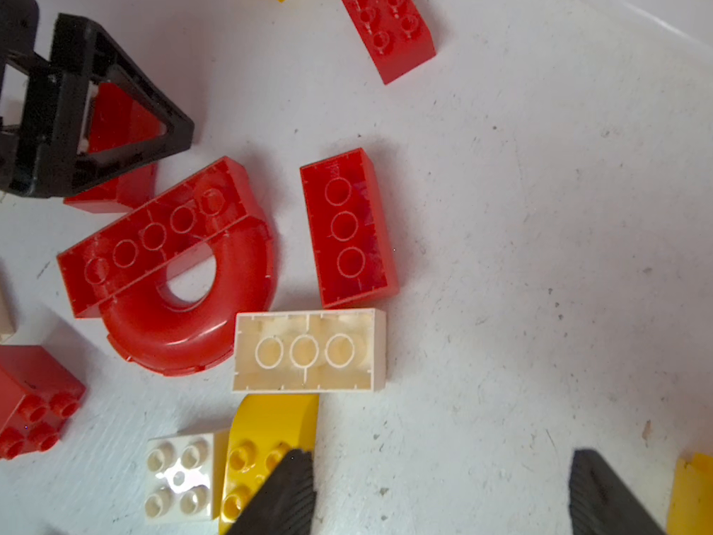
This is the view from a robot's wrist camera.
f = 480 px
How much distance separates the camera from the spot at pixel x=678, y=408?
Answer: 7.3 inches
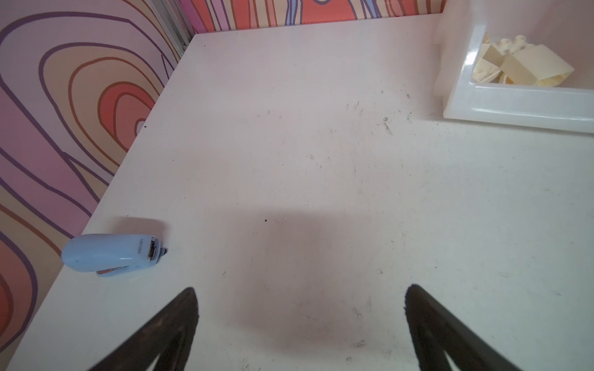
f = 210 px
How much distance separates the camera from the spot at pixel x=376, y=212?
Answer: 7.1 inches
